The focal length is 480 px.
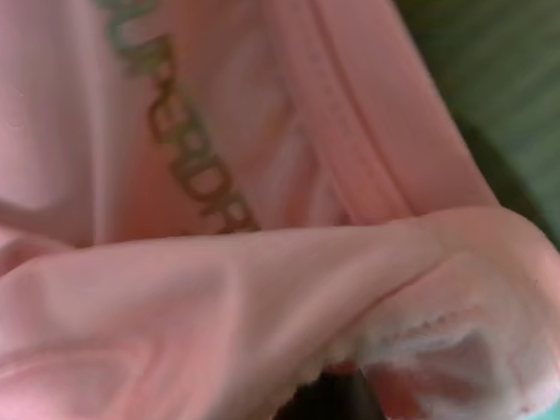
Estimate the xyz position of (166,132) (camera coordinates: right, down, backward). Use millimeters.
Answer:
(-19, -13, -82)

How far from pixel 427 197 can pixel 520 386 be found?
42 mm

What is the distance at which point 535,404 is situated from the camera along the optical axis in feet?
0.302

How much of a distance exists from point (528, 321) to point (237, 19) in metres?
0.074

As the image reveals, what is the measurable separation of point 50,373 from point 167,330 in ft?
0.084

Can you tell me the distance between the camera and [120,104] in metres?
0.080

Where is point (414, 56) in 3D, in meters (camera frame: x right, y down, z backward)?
(0.021, -0.024, -0.075)

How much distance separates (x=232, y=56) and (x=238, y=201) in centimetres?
2.4

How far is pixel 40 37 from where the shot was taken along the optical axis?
77 mm

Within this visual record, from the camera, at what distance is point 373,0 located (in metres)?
0.072

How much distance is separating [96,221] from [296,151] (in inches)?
1.48

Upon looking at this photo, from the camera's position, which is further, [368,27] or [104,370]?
[104,370]

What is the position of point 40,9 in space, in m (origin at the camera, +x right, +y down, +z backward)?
(-0.035, -0.030, -0.075)

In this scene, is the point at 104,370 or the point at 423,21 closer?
the point at 423,21

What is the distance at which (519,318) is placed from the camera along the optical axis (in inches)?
3.34

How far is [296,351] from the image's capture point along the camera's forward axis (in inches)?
3.41

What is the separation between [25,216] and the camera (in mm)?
88

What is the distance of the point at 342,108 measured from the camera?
0.259 feet

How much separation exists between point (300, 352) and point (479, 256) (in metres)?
0.037

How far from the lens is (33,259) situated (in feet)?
0.299
